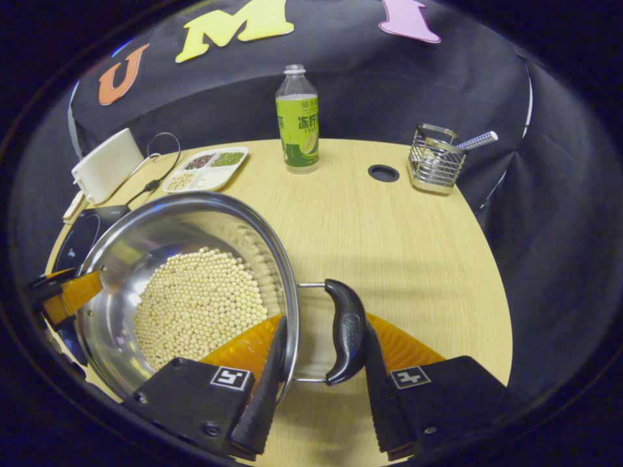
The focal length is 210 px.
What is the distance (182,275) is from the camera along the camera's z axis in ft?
0.690

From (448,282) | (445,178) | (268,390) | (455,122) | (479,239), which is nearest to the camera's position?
(268,390)

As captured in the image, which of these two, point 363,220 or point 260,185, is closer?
point 363,220

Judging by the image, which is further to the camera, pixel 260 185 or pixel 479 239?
pixel 260 185

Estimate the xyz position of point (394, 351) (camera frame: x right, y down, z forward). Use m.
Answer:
(0.042, 0.069, 0.085)

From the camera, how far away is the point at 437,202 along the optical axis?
0.291 metres

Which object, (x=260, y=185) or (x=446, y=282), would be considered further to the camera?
(x=260, y=185)

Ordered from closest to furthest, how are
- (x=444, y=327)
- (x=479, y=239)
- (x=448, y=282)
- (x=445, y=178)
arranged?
1. (x=444, y=327)
2. (x=448, y=282)
3. (x=479, y=239)
4. (x=445, y=178)

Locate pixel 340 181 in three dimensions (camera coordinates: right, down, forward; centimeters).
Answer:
(4.7, -9.6, 33.1)

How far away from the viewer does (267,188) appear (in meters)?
0.330

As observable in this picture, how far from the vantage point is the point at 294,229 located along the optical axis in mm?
268

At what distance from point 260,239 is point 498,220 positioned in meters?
0.866

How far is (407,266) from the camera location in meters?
0.220

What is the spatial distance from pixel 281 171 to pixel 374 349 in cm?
34.6

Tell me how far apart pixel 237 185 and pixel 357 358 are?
34.0 centimetres

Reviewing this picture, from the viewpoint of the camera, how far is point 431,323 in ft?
0.558

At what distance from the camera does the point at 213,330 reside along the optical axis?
0.168 m

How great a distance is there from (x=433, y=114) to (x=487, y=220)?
21.51 inches

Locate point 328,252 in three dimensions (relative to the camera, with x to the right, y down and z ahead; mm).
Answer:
(20, 25, 240)

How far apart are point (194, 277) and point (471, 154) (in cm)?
80.7

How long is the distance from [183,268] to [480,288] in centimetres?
36.6

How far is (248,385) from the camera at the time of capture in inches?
2.29

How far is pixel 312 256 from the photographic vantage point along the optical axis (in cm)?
23.8
